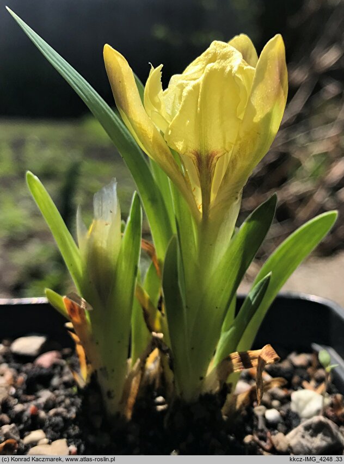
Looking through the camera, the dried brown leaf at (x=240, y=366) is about 18.5 centimeters away.
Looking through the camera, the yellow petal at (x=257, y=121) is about 15.8 centimeters away.
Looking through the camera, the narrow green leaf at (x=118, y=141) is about 18.2 centimeters away.
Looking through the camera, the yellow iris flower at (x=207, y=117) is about 15.5 centimeters away.
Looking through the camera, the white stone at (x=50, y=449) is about 19.3 centimeters away.
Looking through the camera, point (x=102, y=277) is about 18.6 centimeters away.
